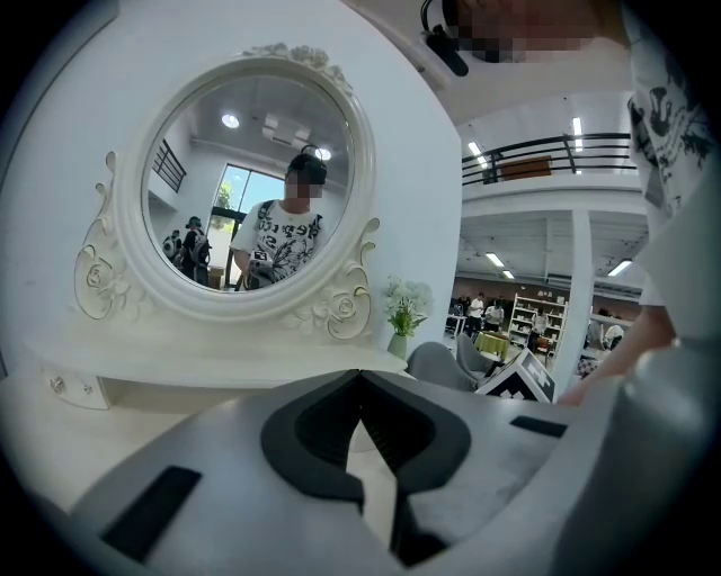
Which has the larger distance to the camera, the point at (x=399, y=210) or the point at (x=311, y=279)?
the point at (x=399, y=210)
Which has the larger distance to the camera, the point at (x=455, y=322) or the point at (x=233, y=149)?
the point at (x=455, y=322)
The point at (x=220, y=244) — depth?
about 0.260 m
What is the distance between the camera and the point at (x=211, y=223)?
about 0.245 m
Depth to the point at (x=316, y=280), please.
about 0.333 m
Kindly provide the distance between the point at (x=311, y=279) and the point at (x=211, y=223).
about 0.223 m
